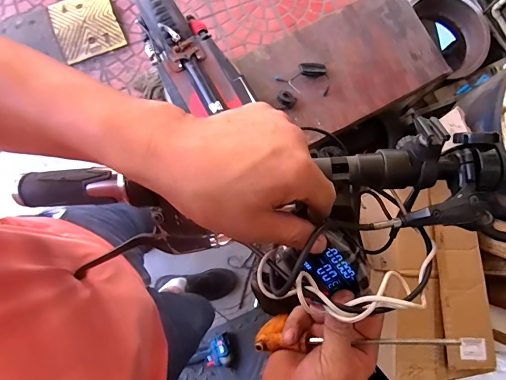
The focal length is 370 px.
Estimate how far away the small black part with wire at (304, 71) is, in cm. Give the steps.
Edge pixels: (274, 79), (326, 68)
Real span ≈ 16.0 cm
Apparent span = √((326 − 274)² + (79 − 68)²) = 53 px
Distance from the camera = focal length × real span ÷ apparent span = 370 × 16.0 ÷ 53 = 111.7 cm
